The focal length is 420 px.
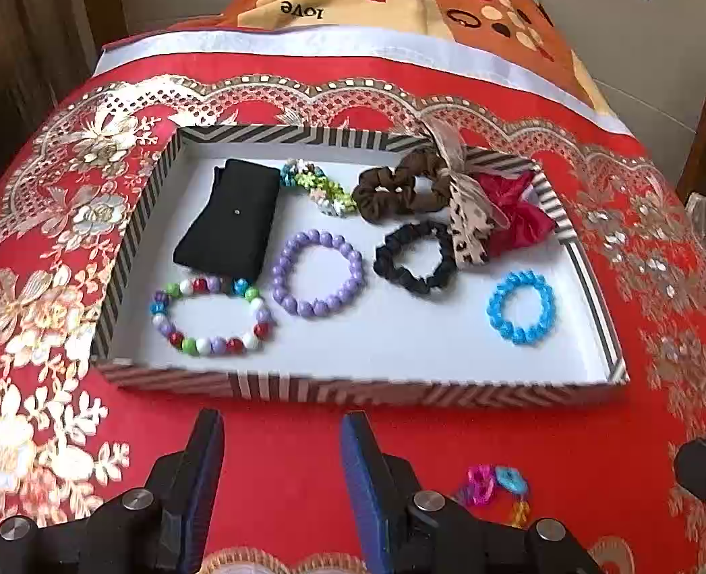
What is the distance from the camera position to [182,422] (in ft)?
0.691

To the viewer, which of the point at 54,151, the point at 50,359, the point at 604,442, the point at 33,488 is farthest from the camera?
the point at 54,151

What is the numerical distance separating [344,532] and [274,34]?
494 millimetres

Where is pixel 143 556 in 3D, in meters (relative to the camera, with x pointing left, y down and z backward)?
(0.037, 0.049, -0.057)

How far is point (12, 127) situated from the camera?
438mm

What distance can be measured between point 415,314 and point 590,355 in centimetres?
14.3

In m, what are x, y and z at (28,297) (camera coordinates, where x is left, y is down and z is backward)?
(0.240, 0.002, -0.242)

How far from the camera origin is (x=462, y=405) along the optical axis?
23.6cm

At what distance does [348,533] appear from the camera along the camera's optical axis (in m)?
0.189

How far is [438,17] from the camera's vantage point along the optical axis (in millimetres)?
465

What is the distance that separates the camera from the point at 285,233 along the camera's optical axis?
0.305 meters

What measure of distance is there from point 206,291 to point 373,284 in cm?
11.4

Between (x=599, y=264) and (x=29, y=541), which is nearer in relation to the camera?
(x=29, y=541)

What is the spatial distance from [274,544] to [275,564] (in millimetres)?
11

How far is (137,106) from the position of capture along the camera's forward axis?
0.376 metres

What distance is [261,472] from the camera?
20.2cm

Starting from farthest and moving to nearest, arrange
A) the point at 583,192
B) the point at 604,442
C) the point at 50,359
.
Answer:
the point at 583,192 > the point at 604,442 > the point at 50,359

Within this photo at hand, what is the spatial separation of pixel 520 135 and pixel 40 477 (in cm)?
53.3

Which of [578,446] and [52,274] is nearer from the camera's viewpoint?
[578,446]

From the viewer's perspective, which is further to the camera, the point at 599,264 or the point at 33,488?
the point at 599,264

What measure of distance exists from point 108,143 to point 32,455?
319 millimetres

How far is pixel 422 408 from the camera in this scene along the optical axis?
238 mm

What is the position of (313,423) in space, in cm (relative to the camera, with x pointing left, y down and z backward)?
(2.1, 7.6, -22.3)
